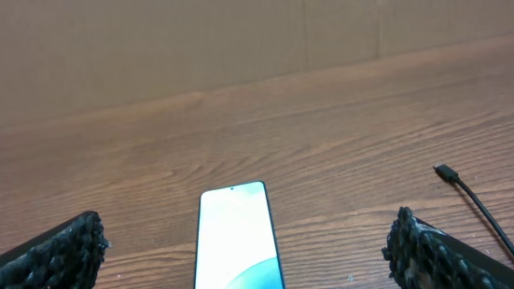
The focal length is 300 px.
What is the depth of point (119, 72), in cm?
59.4
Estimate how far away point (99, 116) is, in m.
0.597
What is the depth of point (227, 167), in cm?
39.4
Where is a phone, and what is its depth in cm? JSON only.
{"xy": [237, 262], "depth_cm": 26.3}
